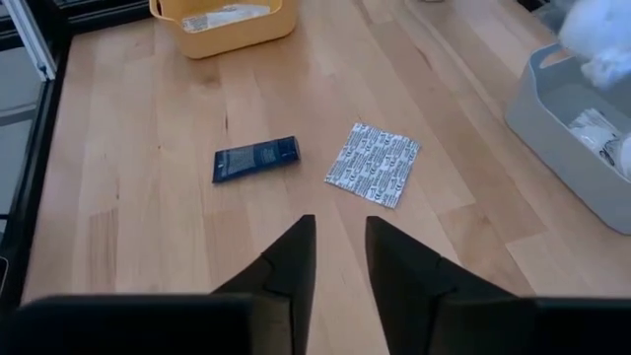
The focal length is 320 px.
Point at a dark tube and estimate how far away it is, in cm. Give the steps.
Location: (254, 158)
Edges: (213, 168), (297, 147)
Size in pixels = sqrt((297 - 213)**2 + (168 - 147)**2) = 87 px
Actual size ~ 10.2 cm
Depth = focal length * actual size / size in pixels = 320 * 10.2 / 87 = 37.5 cm
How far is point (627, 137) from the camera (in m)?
0.29
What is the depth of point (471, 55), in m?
0.44
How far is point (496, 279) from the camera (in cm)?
29.1
